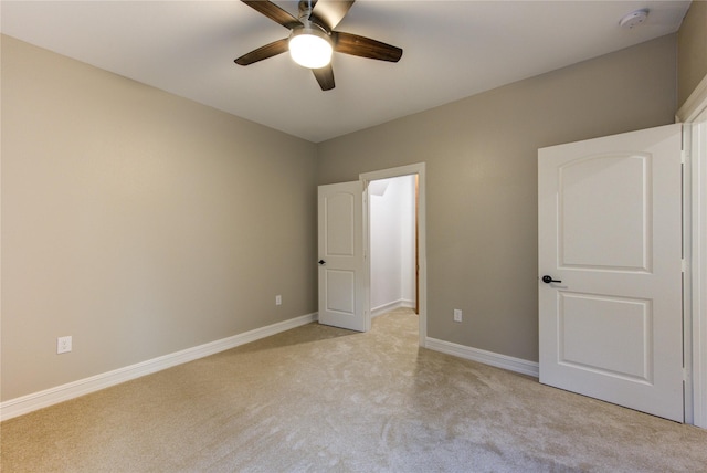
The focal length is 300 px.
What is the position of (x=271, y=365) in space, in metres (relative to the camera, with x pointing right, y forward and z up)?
(-0.79, 2.86, -1.24)

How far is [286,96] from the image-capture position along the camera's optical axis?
2984 mm

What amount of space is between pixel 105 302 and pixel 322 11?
9.01 feet

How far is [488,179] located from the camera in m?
2.90

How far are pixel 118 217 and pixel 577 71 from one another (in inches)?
159

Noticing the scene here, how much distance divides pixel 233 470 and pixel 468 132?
325 centimetres

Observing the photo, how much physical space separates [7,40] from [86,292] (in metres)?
1.85

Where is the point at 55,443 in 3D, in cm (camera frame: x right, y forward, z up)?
(-179, 179, -124)

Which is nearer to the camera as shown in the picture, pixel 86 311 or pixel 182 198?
pixel 86 311

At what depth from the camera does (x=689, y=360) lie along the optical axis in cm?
191

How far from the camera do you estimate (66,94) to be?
2311mm

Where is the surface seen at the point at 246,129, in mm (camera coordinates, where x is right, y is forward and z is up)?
(-1270, 3545, 1270)

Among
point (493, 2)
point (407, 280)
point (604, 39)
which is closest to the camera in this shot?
point (493, 2)

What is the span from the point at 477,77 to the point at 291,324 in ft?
11.6

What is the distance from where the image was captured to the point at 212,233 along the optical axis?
323cm

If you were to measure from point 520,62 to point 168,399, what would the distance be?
152 inches

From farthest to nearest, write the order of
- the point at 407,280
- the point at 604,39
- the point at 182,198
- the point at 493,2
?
1. the point at 407,280
2. the point at 182,198
3. the point at 604,39
4. the point at 493,2

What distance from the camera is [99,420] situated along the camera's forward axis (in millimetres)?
2012

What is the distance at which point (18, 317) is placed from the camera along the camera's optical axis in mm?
2104

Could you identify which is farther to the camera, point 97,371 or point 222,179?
point 222,179

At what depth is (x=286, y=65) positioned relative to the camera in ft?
8.04

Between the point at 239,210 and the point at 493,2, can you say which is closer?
the point at 493,2

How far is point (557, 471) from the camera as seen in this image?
5.08 ft
